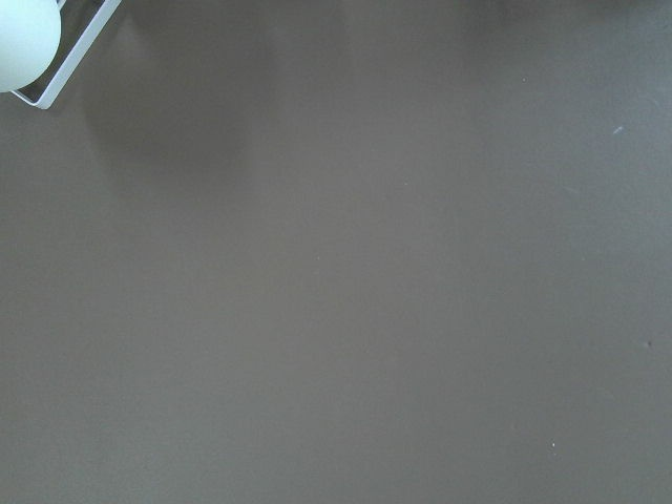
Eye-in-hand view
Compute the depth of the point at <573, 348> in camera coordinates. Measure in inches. Around 15.0 inches.
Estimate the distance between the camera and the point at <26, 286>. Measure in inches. Around 14.5 inches.
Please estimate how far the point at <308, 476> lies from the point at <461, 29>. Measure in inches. Around 14.2 inches.
